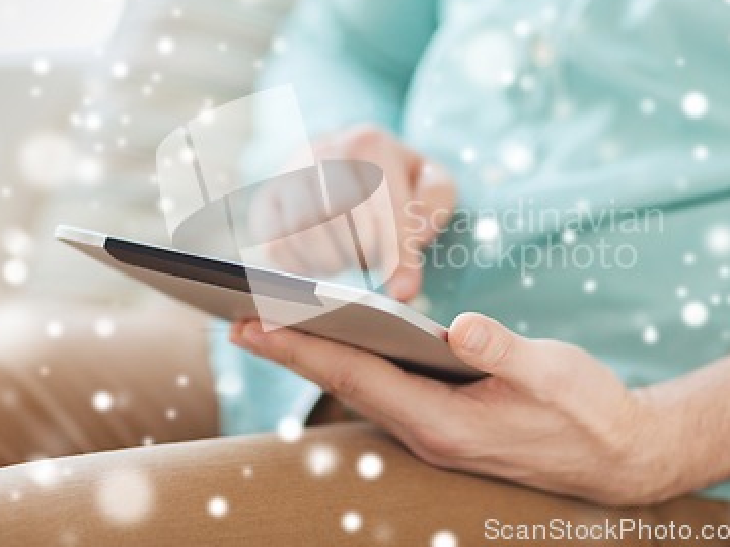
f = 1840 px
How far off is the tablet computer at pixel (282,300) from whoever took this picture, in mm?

That's 789 mm.

